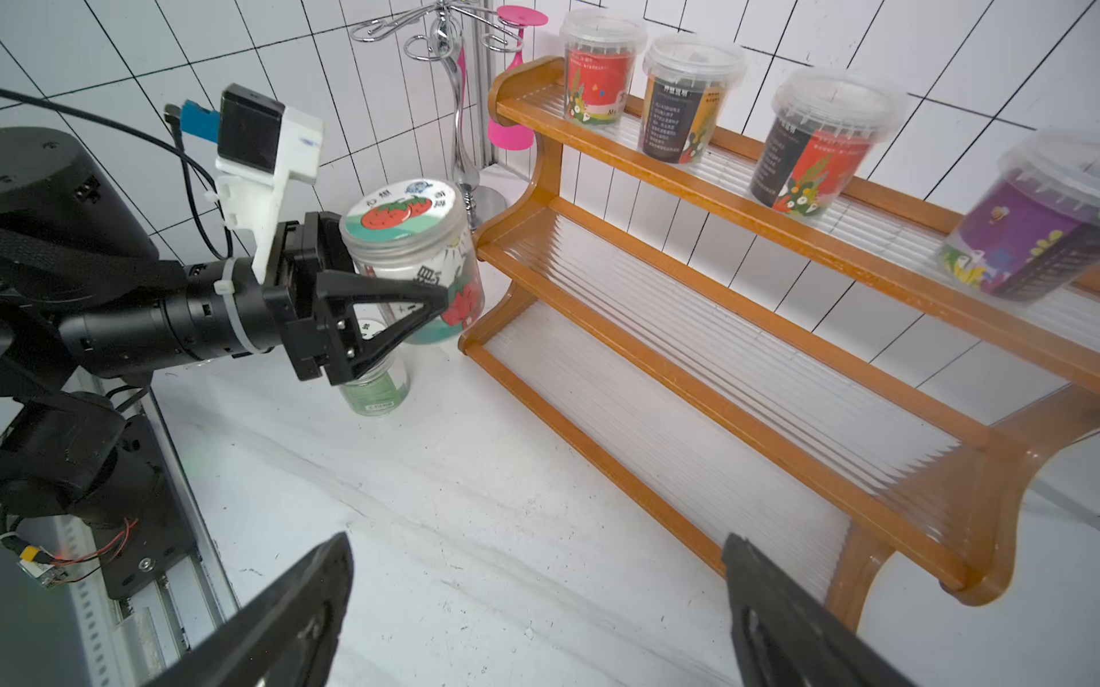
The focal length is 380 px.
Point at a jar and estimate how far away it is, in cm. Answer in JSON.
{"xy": [605, 39], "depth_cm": 28.7}
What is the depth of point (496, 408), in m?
0.502
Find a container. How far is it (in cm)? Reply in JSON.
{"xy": [407, 227], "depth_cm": 26.5}
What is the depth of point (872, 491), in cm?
29.5
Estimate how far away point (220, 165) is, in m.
0.205
